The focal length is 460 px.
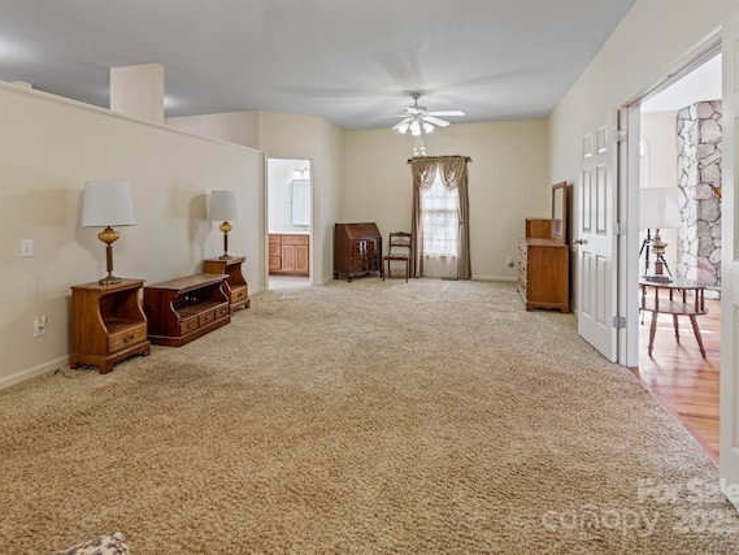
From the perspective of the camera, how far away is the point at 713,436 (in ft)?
8.09

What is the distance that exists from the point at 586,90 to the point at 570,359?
3.01 m

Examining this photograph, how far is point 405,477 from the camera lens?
201cm

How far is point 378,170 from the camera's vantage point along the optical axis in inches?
339

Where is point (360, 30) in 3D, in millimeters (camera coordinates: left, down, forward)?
(82, -2155, 4019)

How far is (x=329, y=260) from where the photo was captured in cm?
815

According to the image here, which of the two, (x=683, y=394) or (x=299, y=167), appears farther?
(x=299, y=167)

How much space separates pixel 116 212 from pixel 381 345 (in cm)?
241

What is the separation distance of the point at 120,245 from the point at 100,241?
14.4 inches

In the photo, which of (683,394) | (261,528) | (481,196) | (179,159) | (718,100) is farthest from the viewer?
(481,196)

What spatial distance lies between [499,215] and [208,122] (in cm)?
514

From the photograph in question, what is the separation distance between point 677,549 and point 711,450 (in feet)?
3.13

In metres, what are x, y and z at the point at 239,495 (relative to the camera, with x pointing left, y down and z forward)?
(0.53, 0.89, 1.86)

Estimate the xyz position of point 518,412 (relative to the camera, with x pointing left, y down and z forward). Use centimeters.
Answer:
(-87, 79, 271)

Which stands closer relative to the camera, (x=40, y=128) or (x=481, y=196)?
(x=40, y=128)

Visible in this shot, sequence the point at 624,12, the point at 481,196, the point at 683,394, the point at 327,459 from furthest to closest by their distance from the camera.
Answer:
the point at 481,196, the point at 624,12, the point at 683,394, the point at 327,459

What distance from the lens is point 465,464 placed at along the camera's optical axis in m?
2.12

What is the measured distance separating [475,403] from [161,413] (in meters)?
1.87

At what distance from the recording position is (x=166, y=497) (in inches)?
72.5

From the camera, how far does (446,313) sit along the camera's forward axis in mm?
5436

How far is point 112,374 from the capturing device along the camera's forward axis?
10.8 feet

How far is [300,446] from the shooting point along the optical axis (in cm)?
227

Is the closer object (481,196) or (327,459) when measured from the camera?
(327,459)
